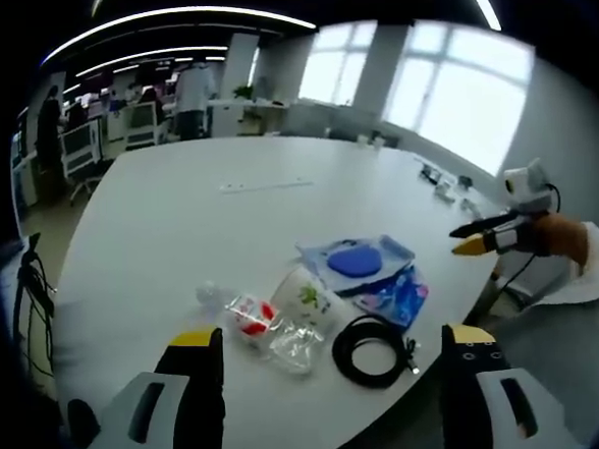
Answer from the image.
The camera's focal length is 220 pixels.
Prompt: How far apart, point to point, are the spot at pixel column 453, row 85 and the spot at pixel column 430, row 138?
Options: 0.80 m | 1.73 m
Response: 0.80 m

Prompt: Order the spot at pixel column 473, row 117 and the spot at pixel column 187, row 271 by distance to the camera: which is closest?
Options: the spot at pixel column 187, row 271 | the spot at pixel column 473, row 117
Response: the spot at pixel column 187, row 271

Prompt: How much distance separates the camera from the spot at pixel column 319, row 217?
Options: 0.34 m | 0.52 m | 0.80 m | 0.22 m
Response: 0.52 m

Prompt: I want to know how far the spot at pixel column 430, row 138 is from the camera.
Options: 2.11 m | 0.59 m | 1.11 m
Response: 2.11 m

